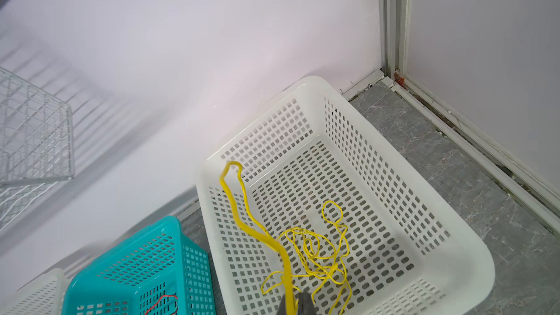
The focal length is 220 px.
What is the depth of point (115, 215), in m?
0.452
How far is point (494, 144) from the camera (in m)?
0.346
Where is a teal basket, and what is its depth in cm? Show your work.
Position in the image: (157, 264)
Edge pixels: (64, 299), (213, 299)
Size in pixels = 213 − 64 = 149 px
Actual size ≈ 26.5 cm
Distance from the camera = focal length × actual size / size in pixels = 220 × 26.5 / 149 = 39.1 cm
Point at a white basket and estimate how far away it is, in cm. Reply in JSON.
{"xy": [313, 154], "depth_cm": 41.2}
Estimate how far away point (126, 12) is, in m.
0.252
